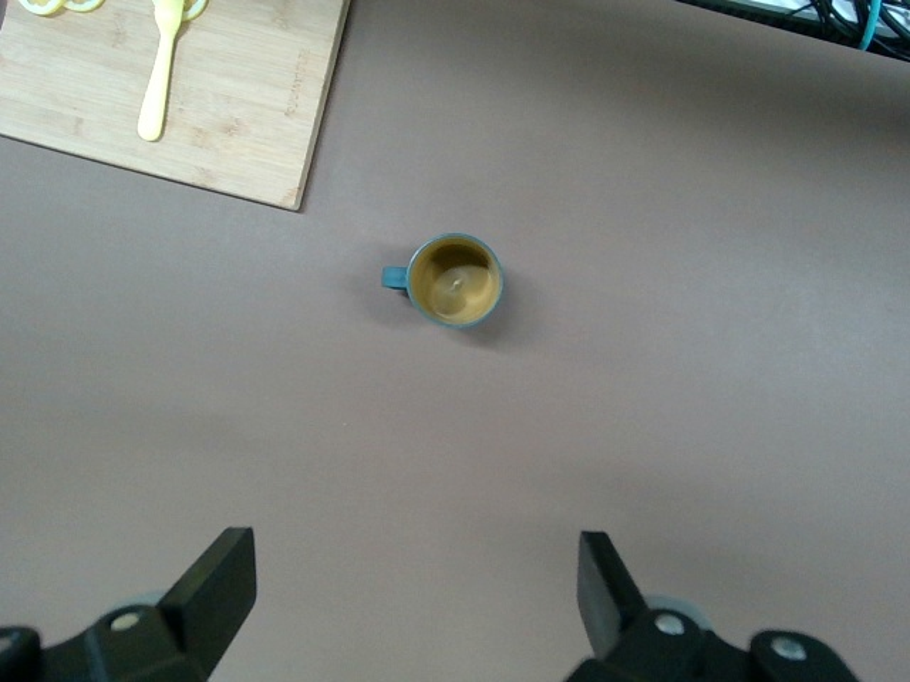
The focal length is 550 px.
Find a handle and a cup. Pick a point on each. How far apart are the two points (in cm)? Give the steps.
Handle: pixel (150, 127), depth: about 55.2 cm
Cup: pixel (450, 280), depth: about 56.9 cm
Difference across the image: about 34.1 cm
Depth difference = 56.9 - 55.2 = 1.7 cm
Total distance = sqrt(difference across the image^2 + depth difference^2) = sqrt(34.1^2 + 1.7^2) = 34.1 cm
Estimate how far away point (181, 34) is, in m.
0.554
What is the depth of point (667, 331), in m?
0.569
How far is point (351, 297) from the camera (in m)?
0.573
